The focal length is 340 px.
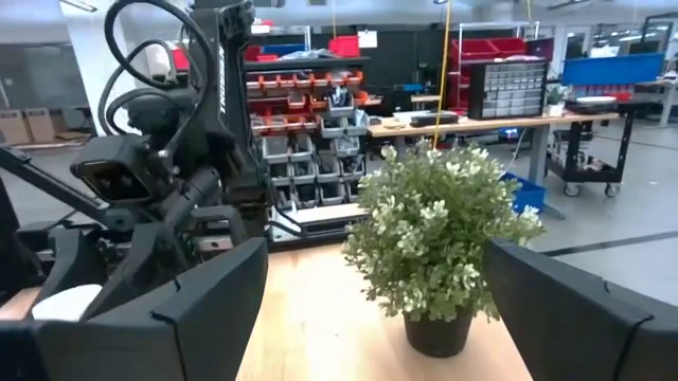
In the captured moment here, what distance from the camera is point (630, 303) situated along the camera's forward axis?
0.063 m

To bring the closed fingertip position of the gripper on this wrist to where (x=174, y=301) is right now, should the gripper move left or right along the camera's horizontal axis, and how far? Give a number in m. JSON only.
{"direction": "left", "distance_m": 0.042}

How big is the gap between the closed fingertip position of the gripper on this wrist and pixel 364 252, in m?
0.209

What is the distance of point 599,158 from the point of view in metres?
2.962

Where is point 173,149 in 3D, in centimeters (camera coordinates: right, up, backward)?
(-14.5, 3.7, -29.7)

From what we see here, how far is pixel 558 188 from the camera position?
10.188 feet

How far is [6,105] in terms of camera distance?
13.753 ft

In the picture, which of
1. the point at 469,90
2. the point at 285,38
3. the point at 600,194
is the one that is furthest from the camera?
the point at 285,38

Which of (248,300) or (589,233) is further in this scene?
(589,233)

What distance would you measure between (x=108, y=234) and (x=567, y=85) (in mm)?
3223

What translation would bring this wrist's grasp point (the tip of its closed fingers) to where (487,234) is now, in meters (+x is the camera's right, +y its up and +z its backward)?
(0.110, -0.016, -0.171)

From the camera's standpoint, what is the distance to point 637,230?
2295 mm

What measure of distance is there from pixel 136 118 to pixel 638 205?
11.301ft

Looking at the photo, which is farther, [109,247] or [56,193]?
[56,193]

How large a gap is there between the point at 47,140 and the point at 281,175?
161.72 inches

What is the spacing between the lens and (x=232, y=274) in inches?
3.16

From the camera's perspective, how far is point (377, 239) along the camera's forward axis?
1.038 feet

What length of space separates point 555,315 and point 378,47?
14.989 feet

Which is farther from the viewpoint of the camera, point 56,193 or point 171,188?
point 56,193

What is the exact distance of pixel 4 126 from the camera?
13.856 feet

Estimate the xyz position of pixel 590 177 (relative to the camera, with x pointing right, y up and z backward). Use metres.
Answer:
(2.085, 0.121, -2.834)

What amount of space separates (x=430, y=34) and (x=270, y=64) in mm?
2996

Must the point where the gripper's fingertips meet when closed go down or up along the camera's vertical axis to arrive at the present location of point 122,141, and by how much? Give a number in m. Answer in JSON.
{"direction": "up", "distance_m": 0.056}

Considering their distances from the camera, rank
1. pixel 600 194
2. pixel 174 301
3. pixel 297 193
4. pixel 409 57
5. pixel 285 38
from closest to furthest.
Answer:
1. pixel 174 301
2. pixel 297 193
3. pixel 600 194
4. pixel 285 38
5. pixel 409 57

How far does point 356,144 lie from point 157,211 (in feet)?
6.621

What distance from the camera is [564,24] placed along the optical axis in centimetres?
437.6

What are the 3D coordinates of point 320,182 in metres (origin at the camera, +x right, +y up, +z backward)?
(-0.132, 0.061, -2.288)
